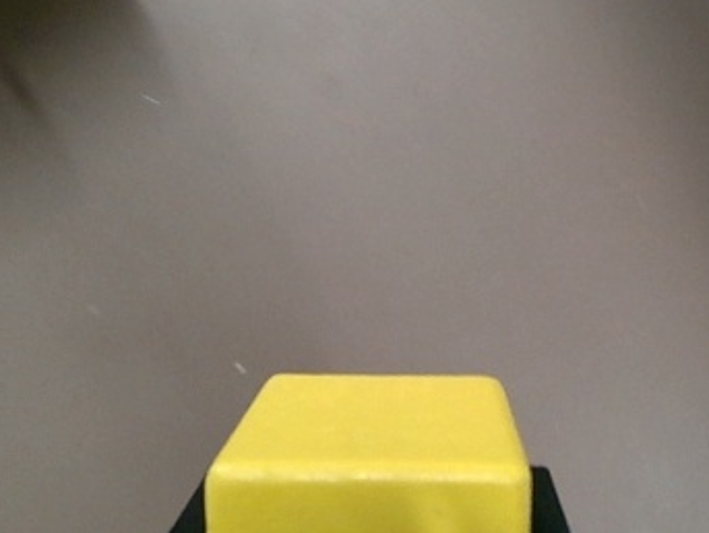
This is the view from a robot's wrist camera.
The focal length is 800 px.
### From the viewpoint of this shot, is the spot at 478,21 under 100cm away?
Yes

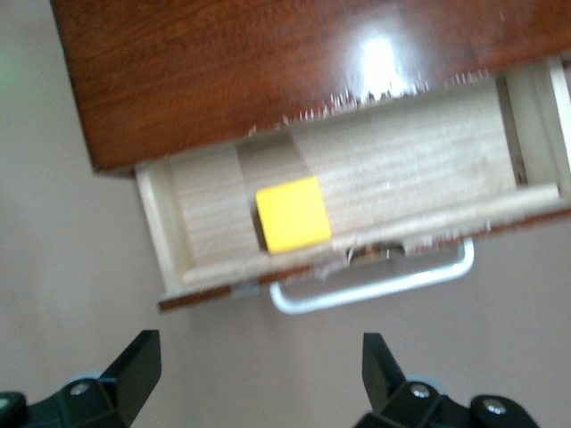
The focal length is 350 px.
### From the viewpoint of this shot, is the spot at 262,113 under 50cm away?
Yes

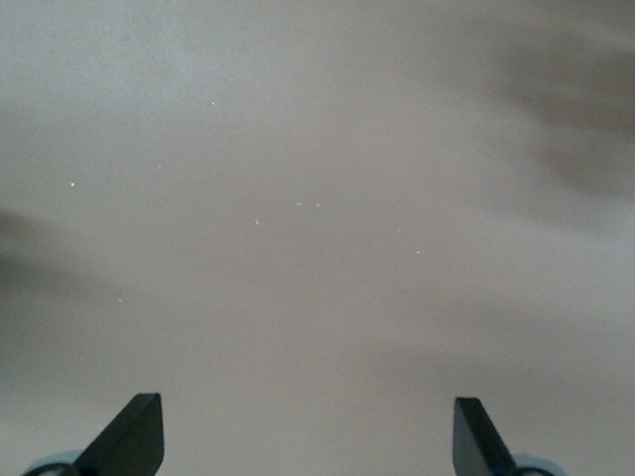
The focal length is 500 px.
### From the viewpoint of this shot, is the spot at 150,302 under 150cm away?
Yes

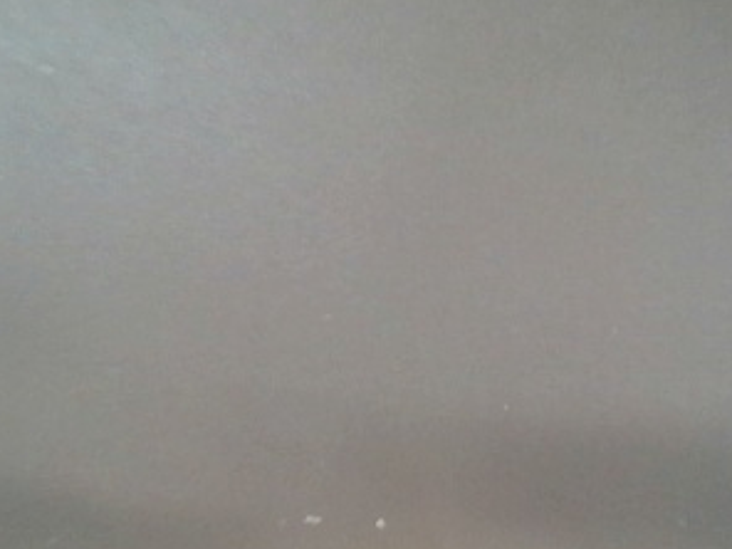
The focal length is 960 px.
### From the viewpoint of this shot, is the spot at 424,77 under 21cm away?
No

